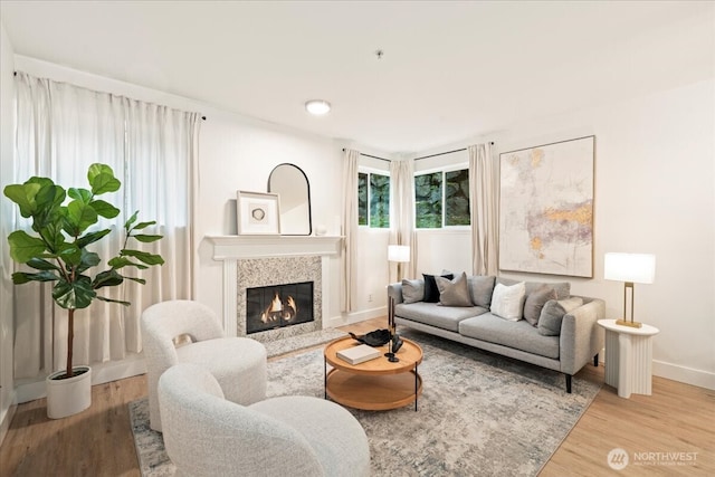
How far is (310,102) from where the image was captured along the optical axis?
337 cm

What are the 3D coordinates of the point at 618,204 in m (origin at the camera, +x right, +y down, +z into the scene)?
(2.75, -0.35, 3.35)

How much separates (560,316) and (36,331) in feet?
14.5

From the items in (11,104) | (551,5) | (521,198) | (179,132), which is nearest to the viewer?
(551,5)

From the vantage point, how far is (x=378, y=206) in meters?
5.41

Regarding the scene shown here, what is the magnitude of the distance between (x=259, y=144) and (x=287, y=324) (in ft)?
7.63

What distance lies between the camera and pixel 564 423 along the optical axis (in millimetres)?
2273

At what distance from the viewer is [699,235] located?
2.90 m

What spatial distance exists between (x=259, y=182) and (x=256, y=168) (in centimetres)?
18

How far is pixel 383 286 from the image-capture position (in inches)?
213

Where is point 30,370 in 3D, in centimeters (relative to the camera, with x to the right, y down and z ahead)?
(-264, 106, 257)

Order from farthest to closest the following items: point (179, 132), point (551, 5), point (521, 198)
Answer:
point (521, 198) → point (179, 132) → point (551, 5)

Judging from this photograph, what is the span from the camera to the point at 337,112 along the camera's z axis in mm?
3666

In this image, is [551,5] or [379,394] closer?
[551,5]

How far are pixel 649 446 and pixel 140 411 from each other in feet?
11.7

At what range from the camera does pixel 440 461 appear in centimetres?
190

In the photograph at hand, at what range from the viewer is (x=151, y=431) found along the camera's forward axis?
85.7 inches

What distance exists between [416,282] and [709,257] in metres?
2.82

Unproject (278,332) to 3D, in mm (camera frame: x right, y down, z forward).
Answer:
(-1000, 1192, 4043)

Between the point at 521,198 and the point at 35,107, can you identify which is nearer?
the point at 35,107

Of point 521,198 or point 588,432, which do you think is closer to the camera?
point 588,432

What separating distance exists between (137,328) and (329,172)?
295cm

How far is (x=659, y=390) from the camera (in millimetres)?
2820
